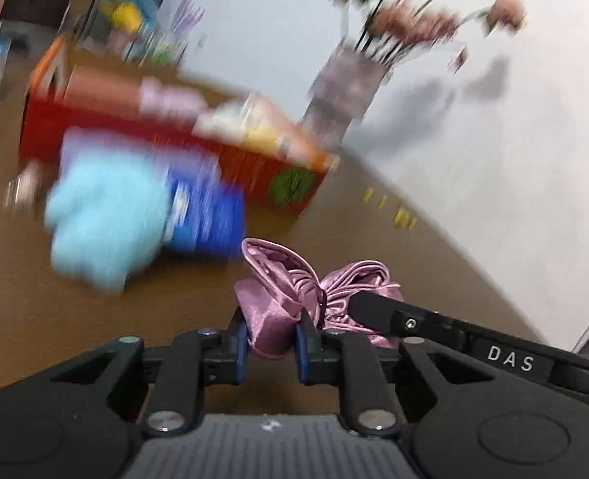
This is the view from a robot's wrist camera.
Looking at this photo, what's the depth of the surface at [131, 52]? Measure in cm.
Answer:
I'd estimate 192.4 cm.
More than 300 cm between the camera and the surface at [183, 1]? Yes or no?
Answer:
no
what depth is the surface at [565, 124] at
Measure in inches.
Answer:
That's 21.8 in.
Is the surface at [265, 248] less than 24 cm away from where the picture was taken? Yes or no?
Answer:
yes
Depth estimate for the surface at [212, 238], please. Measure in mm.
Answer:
I'd say 259 mm.
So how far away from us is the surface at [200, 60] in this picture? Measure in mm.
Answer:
It's about 1690 mm away.
